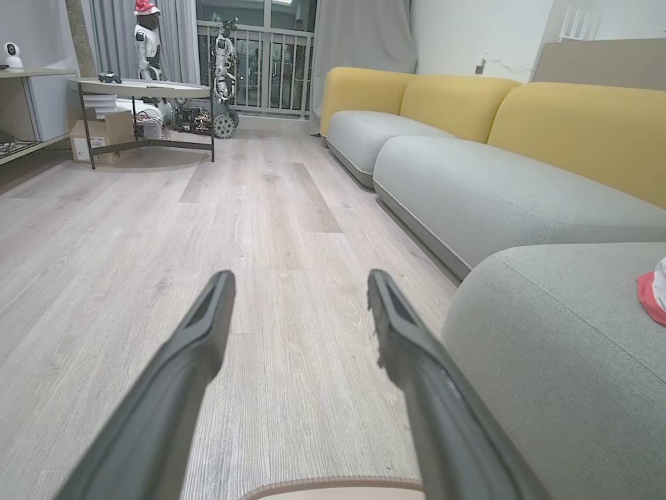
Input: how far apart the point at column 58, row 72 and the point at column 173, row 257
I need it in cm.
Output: 142.7 cm.
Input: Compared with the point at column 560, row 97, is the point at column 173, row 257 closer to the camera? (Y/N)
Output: Y.
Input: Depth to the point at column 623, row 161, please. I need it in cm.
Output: 119.3 cm.
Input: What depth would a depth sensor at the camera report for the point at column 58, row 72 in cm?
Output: 162.3 cm.
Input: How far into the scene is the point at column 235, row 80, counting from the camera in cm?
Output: 301.4 cm.
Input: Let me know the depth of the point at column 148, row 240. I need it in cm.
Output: 119.1 cm.
